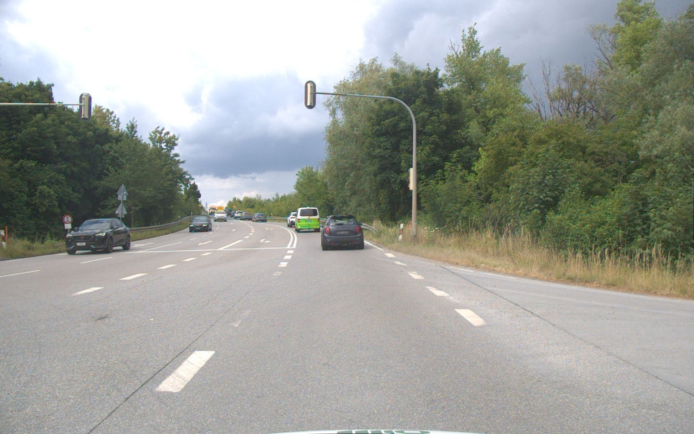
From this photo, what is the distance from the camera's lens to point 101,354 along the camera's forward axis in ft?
20.8

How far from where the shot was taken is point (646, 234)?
15.5 metres

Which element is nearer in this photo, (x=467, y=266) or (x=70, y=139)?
(x=467, y=266)

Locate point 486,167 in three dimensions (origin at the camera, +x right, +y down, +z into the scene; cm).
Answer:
(711, -231, 3102)

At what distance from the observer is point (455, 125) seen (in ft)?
120

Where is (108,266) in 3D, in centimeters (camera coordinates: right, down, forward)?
(-766, 160, 1835)

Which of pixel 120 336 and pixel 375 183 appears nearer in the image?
pixel 120 336

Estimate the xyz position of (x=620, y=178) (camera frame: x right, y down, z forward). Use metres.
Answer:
(10.79, -1.33, 23.54)

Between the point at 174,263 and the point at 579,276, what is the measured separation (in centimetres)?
1227

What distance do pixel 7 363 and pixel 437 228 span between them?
59.2 feet

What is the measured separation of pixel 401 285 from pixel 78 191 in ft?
153

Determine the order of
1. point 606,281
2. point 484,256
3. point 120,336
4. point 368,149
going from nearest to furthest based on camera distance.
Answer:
point 120,336 → point 606,281 → point 484,256 → point 368,149

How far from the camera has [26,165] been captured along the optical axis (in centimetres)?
4606

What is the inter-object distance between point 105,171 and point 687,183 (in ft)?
165

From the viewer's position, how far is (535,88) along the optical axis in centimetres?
4514

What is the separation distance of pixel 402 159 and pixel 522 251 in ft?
64.7

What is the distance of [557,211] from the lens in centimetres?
1948

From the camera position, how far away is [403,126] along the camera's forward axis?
35534 millimetres

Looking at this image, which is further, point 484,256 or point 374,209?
point 374,209

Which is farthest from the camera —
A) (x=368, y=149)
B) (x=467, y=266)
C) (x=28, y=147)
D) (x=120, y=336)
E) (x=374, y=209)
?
(x=28, y=147)

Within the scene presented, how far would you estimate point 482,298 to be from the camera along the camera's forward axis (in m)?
10.7

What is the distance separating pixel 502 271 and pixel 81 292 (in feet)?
34.3

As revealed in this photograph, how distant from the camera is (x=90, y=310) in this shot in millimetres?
9283
